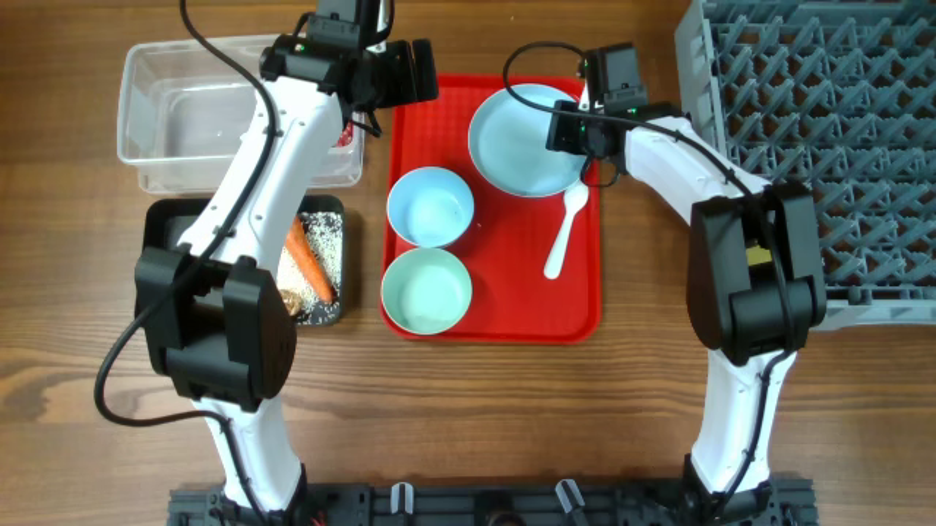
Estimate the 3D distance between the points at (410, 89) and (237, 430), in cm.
39.8
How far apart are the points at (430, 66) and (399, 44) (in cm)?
4.2
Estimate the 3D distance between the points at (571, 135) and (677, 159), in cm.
28.1
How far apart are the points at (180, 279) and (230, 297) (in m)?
0.074
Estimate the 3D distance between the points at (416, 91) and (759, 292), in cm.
41.7
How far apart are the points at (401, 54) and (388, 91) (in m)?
0.042
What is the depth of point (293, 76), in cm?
55.3
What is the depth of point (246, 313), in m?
0.457
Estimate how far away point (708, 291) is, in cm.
54.0
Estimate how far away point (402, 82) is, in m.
0.737
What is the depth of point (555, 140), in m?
0.878
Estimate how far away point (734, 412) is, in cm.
60.2
